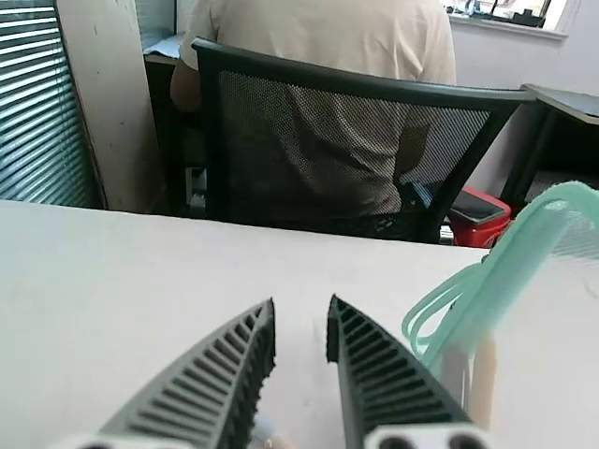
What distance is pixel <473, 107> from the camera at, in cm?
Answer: 59.7 cm
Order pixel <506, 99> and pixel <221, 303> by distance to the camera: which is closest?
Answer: pixel <221, 303>
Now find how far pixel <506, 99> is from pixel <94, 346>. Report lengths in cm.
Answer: 59.0 cm
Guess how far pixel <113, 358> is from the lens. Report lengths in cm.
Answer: 32.4 cm
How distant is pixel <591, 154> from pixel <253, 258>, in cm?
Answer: 218.6 cm
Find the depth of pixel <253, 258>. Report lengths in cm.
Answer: 45.8 cm
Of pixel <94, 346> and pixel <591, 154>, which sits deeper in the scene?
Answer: pixel <591, 154>
